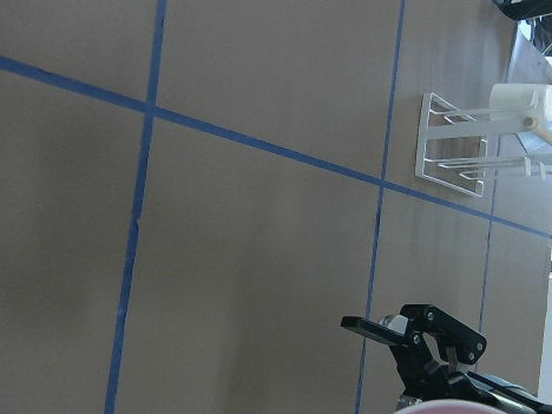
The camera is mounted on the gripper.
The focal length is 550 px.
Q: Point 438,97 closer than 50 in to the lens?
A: Yes.
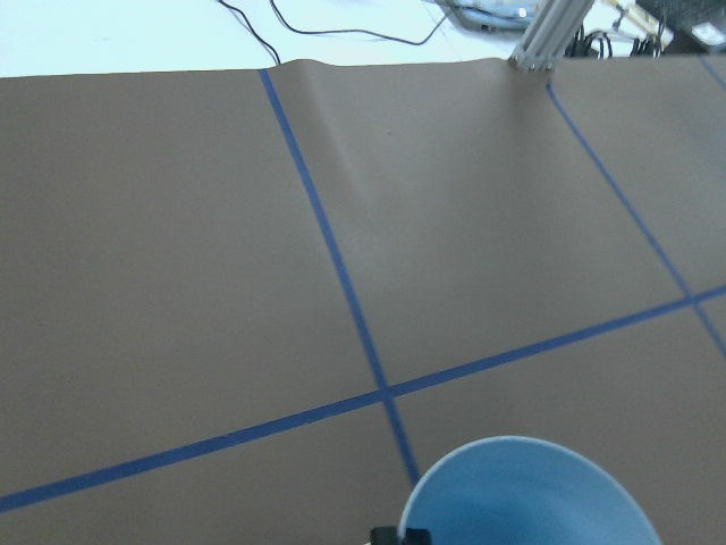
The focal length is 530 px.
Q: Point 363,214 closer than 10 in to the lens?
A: No.
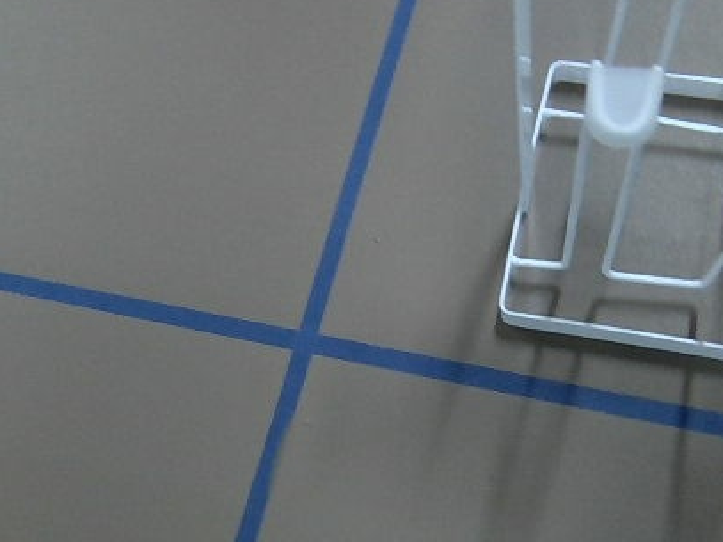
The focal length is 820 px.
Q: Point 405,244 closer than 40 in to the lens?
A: Yes.
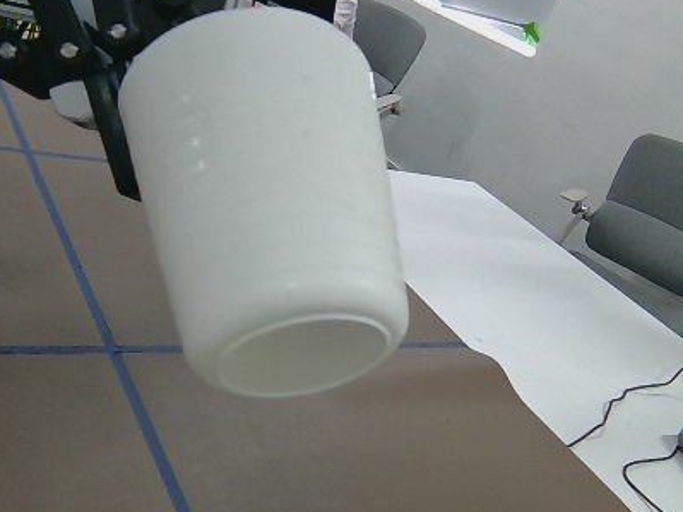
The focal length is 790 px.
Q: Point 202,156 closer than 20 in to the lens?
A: Yes.
